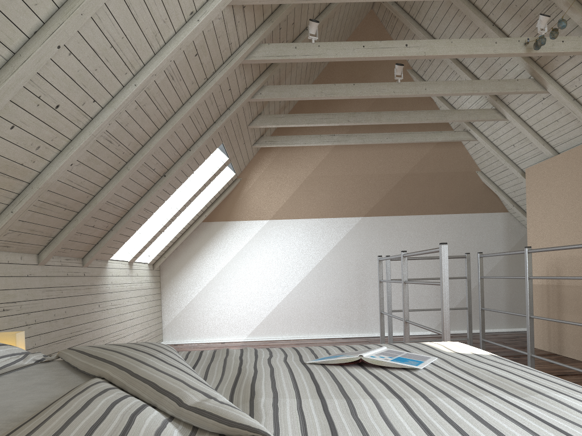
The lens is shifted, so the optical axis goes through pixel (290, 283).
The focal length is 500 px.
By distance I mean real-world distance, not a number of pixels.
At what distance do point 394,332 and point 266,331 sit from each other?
1.37m

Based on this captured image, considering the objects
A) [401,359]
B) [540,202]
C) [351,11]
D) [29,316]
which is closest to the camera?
[401,359]

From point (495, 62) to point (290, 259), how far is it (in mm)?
2674

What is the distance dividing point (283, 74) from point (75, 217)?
188 centimetres

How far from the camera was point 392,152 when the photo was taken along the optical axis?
4.95 metres

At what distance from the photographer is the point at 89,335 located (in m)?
3.31

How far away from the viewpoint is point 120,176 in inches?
104

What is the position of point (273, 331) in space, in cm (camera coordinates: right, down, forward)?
(-19, 53, 538)

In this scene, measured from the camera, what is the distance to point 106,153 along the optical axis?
2378 mm

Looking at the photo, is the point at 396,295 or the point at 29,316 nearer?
the point at 29,316

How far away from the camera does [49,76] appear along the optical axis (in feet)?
5.39

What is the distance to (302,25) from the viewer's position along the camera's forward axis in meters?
3.16

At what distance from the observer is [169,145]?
9.62 ft

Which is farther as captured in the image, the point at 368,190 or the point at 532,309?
the point at 368,190

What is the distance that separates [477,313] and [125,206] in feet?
12.8

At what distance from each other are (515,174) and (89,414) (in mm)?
4666

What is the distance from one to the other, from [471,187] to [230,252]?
2624 mm

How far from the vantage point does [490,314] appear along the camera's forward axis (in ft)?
17.8

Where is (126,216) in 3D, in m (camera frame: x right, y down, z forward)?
(-1.07, -0.43, 3.24)

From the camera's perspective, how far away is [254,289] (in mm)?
5368

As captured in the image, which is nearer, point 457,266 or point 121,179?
point 121,179

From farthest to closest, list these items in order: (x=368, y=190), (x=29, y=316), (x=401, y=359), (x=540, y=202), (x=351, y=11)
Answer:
(x=368, y=190) → (x=540, y=202) → (x=351, y=11) → (x=29, y=316) → (x=401, y=359)

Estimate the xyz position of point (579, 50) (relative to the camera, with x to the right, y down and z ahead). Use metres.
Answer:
(1.59, -1.29, 2.76)
